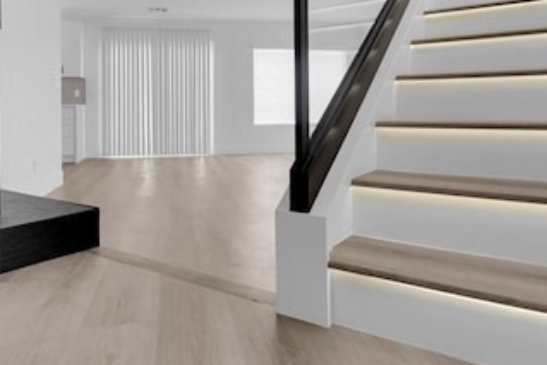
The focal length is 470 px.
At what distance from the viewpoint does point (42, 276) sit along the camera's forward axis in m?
2.05

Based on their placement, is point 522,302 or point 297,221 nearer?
point 522,302

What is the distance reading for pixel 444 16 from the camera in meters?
2.32

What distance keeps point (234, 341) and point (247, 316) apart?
0.19 metres

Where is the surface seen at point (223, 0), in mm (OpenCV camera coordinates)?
(-746, -2725, 6719)

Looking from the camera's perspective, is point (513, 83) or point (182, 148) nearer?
point (513, 83)

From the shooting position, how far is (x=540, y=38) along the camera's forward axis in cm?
191

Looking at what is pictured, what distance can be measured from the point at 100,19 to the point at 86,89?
1218mm

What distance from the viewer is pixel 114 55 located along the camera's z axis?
7.84 m

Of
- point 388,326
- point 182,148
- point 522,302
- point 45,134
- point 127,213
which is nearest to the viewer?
point 522,302

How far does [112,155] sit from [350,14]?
21.8 feet

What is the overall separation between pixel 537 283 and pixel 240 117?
781 cm

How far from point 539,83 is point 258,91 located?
7.44 meters

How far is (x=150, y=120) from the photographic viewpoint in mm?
8237

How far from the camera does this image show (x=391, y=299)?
1505 millimetres

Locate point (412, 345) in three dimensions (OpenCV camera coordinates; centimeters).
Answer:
(40, 46, 149)

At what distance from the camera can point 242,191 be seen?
464 cm

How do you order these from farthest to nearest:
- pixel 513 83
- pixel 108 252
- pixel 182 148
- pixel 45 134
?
pixel 182 148 → pixel 45 134 → pixel 108 252 → pixel 513 83

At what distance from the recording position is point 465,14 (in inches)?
89.3

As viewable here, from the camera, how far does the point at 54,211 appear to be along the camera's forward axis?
237 cm

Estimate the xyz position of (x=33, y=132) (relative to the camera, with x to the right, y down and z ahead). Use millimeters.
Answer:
(-2153, -459, 4140)

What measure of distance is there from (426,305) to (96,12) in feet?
23.8

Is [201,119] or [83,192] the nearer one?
[83,192]
